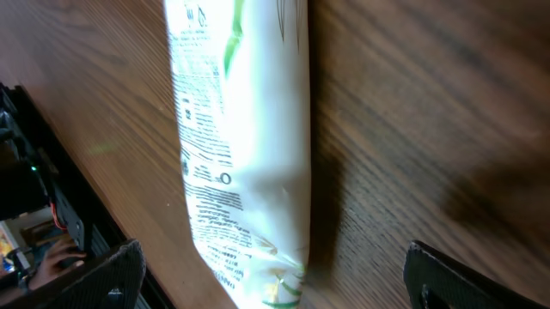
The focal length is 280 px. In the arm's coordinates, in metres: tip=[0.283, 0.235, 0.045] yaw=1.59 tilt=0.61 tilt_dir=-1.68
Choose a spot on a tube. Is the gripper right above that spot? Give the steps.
Tube: at (239, 44)
Where the gripper would land: (331, 197)
Gap right in the image: about -0.030 m
Gap up in the image: about 0.069 m
Image right, in the arm's axes = (cos(yaw), sin(yaw)) = (cos(1.59), sin(1.59)) = (-0.019, 1.000)
Image up, in the arm's axes = (-sin(yaw), cos(yaw)) = (-1.000, -0.019)
Move = gap right * image right + gap up * image up = -0.030 * (-0.019, 1.000) + 0.069 * (-1.000, -0.019) = (-0.068, -0.031) m
Goal = tip + move = (0.283, 0.235) + (-0.068, -0.031) = (0.215, 0.204) m
Length of the move = sqrt((-0.068)^2 + (-0.031)^2) = 0.075 m
Lined up (within 0.02 m)? 0.075 >= 0.02, so no
